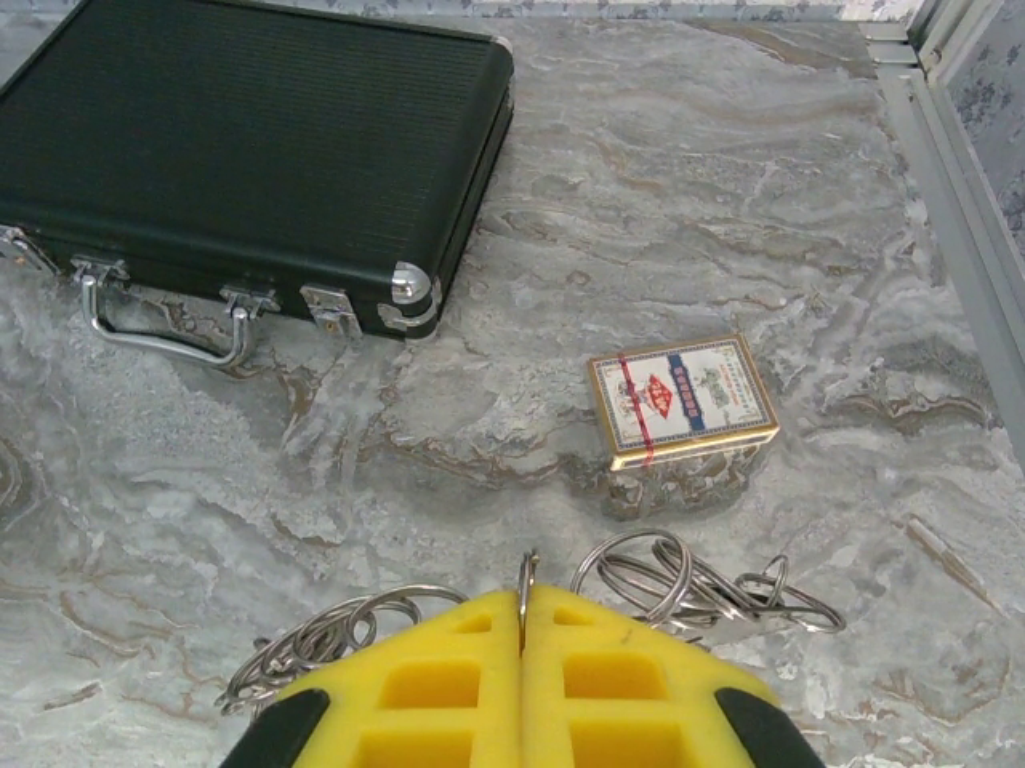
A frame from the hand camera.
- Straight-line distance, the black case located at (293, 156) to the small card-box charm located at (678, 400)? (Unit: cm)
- 25 cm
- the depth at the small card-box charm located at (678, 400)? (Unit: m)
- 0.33 m
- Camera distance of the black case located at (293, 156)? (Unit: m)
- 0.35 m
